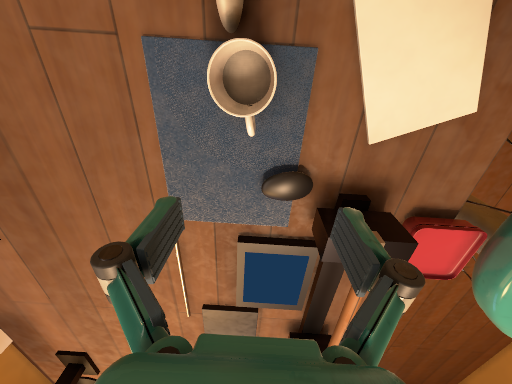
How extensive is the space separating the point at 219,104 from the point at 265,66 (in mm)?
118

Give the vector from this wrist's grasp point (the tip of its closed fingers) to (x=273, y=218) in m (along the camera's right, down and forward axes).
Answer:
(0.040, 0.046, 0.360)

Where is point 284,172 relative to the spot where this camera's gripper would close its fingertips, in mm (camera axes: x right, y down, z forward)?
(55, -55, 283)

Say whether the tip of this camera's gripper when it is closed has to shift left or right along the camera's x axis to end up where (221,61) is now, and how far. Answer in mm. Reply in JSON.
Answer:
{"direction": "left", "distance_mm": 52}

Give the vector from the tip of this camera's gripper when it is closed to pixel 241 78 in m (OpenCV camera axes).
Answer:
(-0.026, -0.204, 0.213)

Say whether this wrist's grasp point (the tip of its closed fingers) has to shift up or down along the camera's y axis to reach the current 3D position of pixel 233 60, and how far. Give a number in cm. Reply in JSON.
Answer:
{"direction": "up", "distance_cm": 22.6}

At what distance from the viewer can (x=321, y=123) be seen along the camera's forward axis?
1.283 feet

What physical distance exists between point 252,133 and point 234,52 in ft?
0.425

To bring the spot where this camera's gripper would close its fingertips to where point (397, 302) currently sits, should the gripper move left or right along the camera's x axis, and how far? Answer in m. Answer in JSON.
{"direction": "right", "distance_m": 0.054}

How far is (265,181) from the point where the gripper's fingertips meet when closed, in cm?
29.2

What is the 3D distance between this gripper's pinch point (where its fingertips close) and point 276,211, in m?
0.354

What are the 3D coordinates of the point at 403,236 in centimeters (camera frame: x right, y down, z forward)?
(27.1, 8.2, 38.6)

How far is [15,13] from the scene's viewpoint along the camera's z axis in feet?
1.066

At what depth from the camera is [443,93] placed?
1.159ft

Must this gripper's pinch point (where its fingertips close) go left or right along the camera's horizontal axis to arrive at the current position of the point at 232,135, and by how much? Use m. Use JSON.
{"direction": "left", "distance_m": 0.047}

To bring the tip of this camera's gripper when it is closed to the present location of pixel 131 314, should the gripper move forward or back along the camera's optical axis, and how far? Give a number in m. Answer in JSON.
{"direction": "back", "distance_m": 0.063}

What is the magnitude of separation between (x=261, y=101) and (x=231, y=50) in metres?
0.082

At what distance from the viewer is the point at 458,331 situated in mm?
2009

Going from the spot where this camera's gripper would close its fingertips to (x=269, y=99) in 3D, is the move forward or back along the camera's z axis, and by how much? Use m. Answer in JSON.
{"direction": "forward", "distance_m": 0.145}

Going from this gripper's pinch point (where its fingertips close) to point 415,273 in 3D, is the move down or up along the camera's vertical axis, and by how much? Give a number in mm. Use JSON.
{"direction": "down", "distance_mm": 17}
